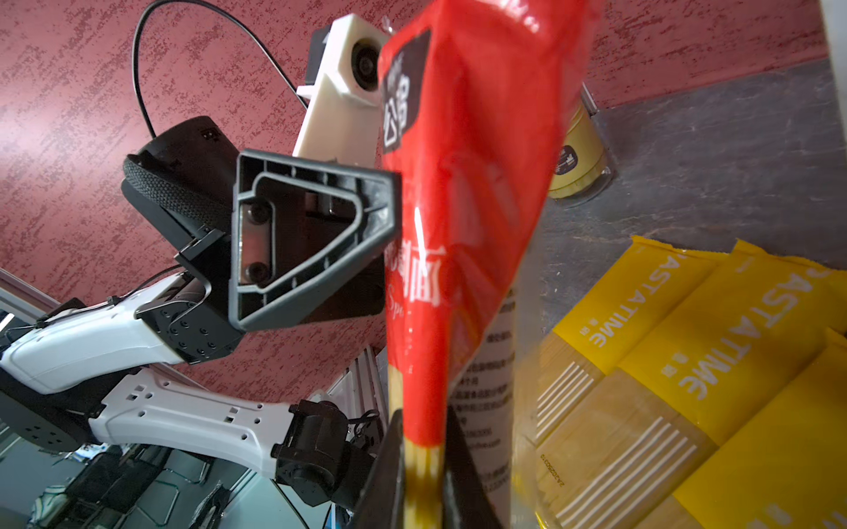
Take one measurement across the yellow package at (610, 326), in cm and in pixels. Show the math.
Real span ≈ 7.1 cm
Edges: (582, 298), (631, 347)
Span in the image = √((631 − 582)² + (347 − 298)²) = 69 px
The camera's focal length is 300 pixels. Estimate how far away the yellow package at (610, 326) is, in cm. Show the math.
Distance from the camera = focal length × real span ÷ span in the image = 300 × 7.1 ÷ 69 = 30.9 cm
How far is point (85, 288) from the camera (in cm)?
53.7
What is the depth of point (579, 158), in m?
0.445
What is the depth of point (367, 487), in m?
0.067
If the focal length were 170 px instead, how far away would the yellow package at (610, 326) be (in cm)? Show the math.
Distance from the camera = focal length × real span ÷ span in the image = 170 × 7.1 ÷ 69 = 17.5 cm
